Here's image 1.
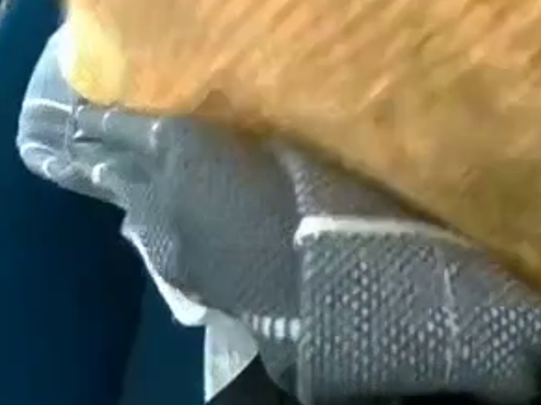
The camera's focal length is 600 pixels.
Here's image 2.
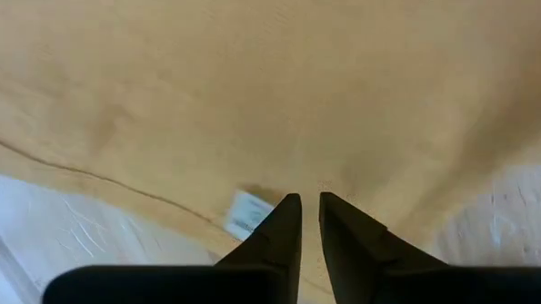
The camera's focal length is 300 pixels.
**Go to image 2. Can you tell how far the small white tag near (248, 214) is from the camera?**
14.2cm

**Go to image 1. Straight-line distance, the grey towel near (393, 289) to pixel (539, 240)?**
1.8cm

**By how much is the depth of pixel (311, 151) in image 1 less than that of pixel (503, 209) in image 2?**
5.7cm

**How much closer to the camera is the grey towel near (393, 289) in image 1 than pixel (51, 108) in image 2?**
7.4cm

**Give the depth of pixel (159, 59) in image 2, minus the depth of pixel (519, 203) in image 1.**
6.2cm

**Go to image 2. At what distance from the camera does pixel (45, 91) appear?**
13.8cm

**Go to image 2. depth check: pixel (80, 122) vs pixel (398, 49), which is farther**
Pixel (80, 122)

